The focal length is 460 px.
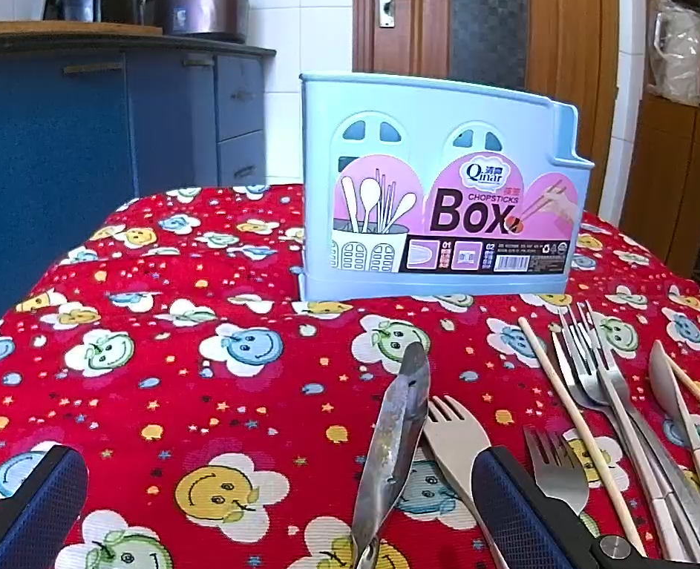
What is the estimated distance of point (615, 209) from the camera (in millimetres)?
1354

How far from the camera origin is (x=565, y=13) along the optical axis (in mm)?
1157

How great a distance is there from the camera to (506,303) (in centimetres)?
26.9

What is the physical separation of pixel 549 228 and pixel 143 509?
0.883 feet

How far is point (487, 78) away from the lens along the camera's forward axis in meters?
1.303

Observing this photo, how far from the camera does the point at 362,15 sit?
4.147 feet

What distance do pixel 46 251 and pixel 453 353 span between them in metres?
0.601

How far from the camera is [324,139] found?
0.237 meters

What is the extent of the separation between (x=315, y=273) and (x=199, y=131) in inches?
34.21

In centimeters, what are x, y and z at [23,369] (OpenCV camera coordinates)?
(-16.1, 4.1, 18.4)

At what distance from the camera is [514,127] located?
240 millimetres

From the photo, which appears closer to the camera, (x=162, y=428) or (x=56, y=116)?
(x=162, y=428)

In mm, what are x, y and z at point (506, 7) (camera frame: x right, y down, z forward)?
(519, -867, 1191)

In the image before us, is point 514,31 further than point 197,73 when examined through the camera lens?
Yes

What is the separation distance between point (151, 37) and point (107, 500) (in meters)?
0.828

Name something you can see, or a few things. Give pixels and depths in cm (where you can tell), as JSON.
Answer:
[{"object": "steel knife", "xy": [386, 477], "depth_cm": 14.2}, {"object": "red smiley tablecloth", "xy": [174, 403], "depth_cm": 17.9}, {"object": "wooden fork", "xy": [464, 462]}]

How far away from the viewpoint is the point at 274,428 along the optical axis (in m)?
0.174

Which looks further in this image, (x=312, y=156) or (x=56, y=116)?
(x=56, y=116)
